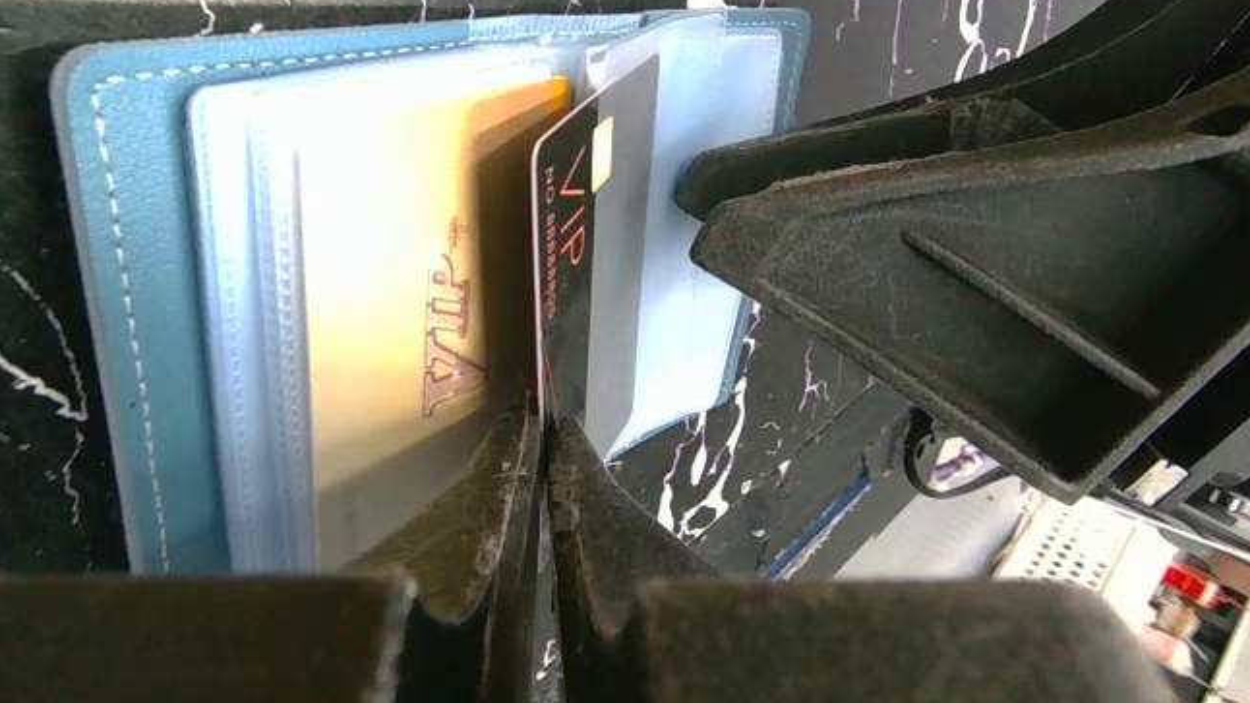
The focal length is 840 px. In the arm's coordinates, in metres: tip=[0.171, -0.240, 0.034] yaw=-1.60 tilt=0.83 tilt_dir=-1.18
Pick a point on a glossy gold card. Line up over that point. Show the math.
Glossy gold card: pixel (416, 171)
Spot straight below the gripper: (464, 373)
Gap right in the picture ~ -0.017 m
Gap up in the picture ~ 0.052 m
Picture right, in the arm's axes = (cos(yaw), sin(yaw)) = (cos(-1.60), sin(-1.60)) = (-0.029, -1.000)
Picture up, in the arm's axes = (-sin(yaw), cos(yaw)) = (1.000, -0.029)
Move = gap right * picture right + gap up * picture up = -0.017 * (-0.029, -1.000) + 0.052 * (1.000, -0.029) = (0.052, 0.015) m
Target = tip + move = (0.171, -0.240) + (0.052, 0.015) = (0.223, -0.225) m
Length of the move = sqrt(0.052**2 + 0.015**2) = 0.054 m
Lined up already (within 0.02 m)? 0.054 >= 0.02, so no
